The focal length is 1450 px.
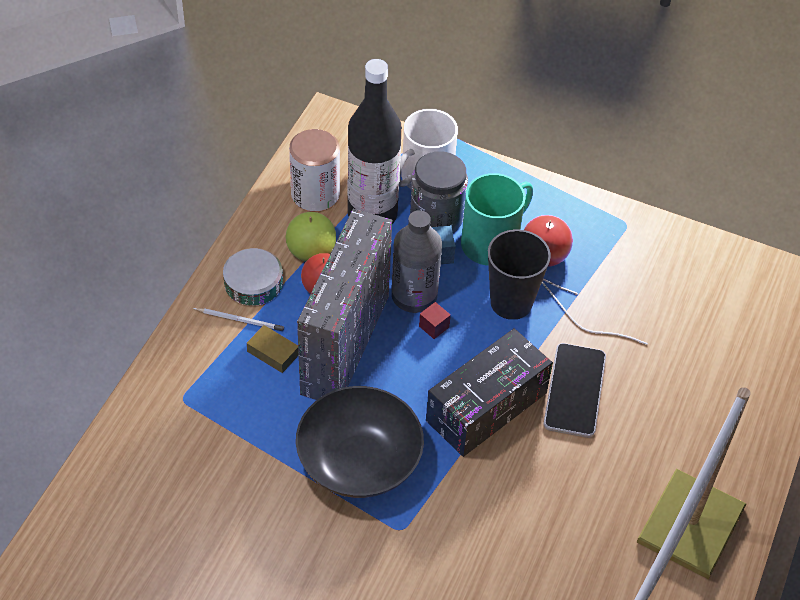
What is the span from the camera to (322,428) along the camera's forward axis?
1.938 m

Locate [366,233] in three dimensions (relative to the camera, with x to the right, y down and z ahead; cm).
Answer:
(-4.5, -8.9, 194.4)

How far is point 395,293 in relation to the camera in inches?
81.51

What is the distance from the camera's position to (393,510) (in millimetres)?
1885

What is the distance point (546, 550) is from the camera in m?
1.858

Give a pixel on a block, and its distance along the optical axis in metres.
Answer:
(272, 348), 2.009 metres

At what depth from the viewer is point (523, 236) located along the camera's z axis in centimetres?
203.9

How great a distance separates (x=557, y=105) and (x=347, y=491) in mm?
1963

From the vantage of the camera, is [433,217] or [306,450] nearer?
[306,450]

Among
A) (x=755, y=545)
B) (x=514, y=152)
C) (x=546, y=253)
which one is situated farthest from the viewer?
(x=514, y=152)

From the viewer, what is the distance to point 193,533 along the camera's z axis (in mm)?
1856

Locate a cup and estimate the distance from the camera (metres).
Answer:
[520,262], 2.075 metres

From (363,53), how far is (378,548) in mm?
2109

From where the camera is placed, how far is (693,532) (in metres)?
1.864

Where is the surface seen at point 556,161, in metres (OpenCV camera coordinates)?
(0.381, -0.338, 3.524)

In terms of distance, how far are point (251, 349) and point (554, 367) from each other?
0.424 meters

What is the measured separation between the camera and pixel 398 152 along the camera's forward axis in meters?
2.066

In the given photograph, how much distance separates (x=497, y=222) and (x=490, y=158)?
237mm

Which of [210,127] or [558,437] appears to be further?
[210,127]
